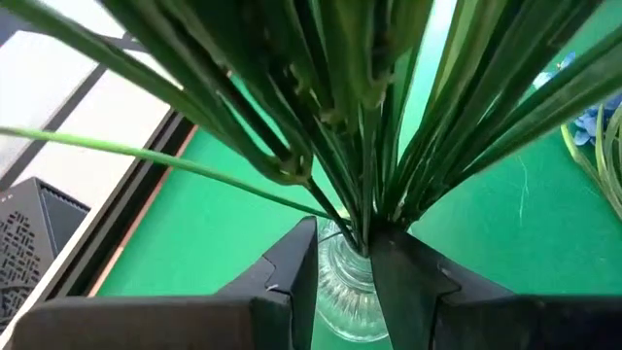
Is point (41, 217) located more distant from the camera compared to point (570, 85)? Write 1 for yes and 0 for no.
1
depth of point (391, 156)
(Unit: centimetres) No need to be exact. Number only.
9
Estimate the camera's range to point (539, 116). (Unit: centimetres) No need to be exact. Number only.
7
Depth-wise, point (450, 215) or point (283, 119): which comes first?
point (283, 119)
